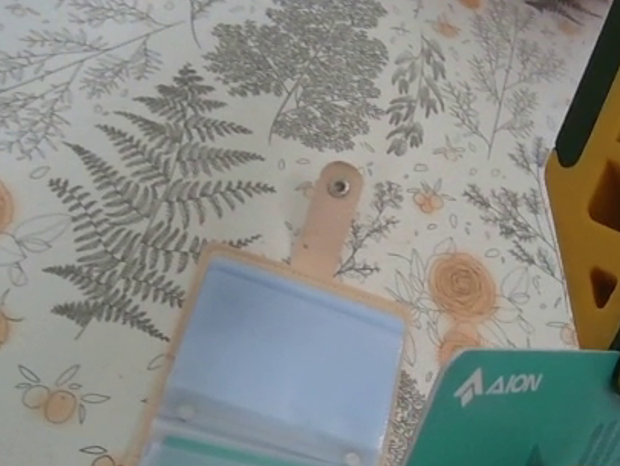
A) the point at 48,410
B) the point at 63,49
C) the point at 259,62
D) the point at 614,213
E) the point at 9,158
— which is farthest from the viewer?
the point at 259,62

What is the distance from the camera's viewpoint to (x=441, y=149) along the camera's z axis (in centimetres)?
35.7

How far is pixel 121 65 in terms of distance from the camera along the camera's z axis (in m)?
0.328

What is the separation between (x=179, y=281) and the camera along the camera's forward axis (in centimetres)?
27.5

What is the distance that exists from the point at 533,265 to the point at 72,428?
245 mm

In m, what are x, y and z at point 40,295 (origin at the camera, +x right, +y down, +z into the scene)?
(-0.113, 0.026, 0.256)

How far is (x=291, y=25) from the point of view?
1.236 feet

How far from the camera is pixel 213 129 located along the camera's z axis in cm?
32.2

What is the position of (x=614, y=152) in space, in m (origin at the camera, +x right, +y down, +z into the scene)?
(0.050, -0.013, 0.098)

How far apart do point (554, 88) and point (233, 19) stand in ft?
0.723

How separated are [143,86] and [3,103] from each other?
6.7 cm

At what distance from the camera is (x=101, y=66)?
0.324 meters

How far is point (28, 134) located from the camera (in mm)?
293

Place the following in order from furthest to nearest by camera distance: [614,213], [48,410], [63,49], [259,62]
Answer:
[259,62]
[63,49]
[48,410]
[614,213]

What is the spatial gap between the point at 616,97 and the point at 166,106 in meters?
0.259

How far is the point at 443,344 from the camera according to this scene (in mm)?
292

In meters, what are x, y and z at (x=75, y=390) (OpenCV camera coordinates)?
(-0.094, 0.063, 0.240)

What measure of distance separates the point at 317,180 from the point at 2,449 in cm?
18.1

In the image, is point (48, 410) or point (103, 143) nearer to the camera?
point (48, 410)

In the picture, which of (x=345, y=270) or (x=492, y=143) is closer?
(x=345, y=270)

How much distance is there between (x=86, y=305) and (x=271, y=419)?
0.092m

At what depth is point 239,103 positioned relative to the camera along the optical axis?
335 mm

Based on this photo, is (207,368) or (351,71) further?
(351,71)
